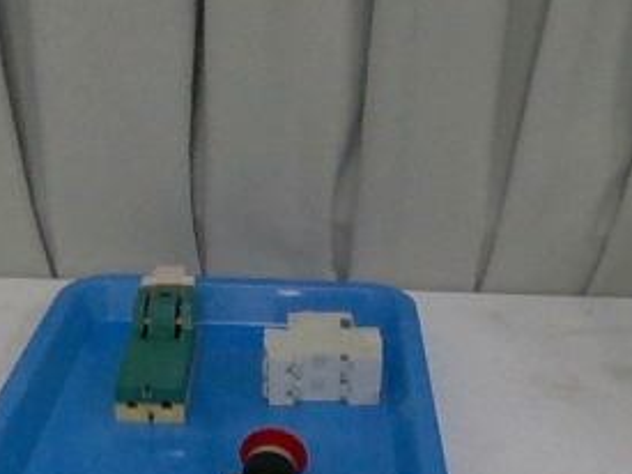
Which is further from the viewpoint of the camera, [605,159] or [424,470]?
[605,159]

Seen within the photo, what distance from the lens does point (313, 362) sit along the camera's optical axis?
579 millimetres

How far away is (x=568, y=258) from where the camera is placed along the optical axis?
740 millimetres

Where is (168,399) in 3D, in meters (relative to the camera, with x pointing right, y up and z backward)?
(-0.091, -0.100, -0.555)

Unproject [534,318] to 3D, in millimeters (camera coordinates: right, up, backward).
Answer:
(169, -64, -718)

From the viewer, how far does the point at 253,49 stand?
2.150 feet

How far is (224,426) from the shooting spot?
1.852 ft

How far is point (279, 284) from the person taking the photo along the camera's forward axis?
0.692m

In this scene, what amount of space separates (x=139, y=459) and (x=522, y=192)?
354 millimetres

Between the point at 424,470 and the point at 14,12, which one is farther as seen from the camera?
the point at 14,12

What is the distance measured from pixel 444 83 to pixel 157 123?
0.674ft

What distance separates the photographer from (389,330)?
25.72 inches

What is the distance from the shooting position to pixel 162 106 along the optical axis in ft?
2.206

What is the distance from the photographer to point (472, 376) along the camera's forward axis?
2.085ft

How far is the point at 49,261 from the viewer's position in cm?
73.4

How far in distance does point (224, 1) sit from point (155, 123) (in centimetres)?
10.0

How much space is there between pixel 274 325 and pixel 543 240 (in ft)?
0.732

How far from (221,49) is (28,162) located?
6.98 inches

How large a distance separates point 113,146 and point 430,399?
30.2 cm

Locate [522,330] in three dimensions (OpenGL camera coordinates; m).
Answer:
(0.157, -0.072, -0.701)

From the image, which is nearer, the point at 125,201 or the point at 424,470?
the point at 424,470
